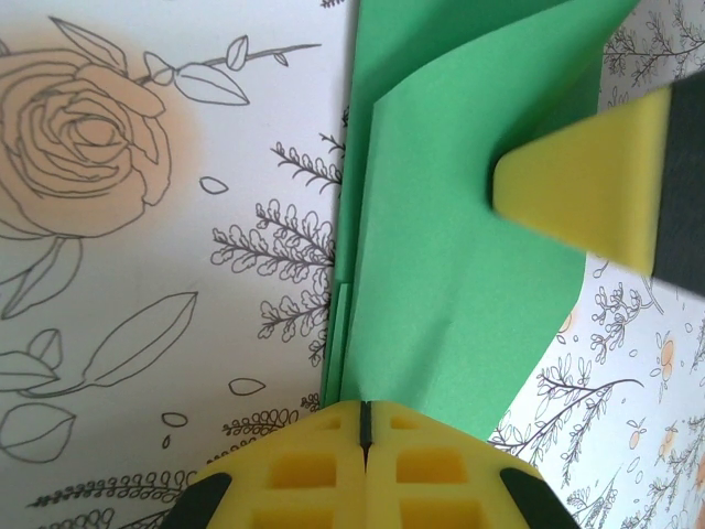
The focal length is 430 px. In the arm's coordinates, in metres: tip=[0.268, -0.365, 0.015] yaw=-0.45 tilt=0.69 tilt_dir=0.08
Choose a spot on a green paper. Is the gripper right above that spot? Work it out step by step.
Green paper: at (441, 287)
Where the gripper would land: (357, 417)
Gap right in the image ≈ 0.022 m
Gap up in the image ≈ 0.027 m
Image right, in the arm's axes = (cos(yaw), sin(yaw)) = (cos(-0.45), sin(-0.45)) = (0.900, -0.435)
Image up, in the arm's axes = (-sin(yaw), cos(yaw)) = (0.435, 0.900)
Move = gap right × image right + gap up × image up = 0.022 × (0.900, -0.435) + 0.027 × (0.435, 0.900) = (0.032, 0.015) m
New position = tip + move = (0.268, -0.365) + (0.032, 0.015) = (0.300, -0.350) m
Distance to move = √(0.032² + 0.015²) = 0.035 m
Lined up (within 0.02 m)? 0.035 ≥ 0.02, so no
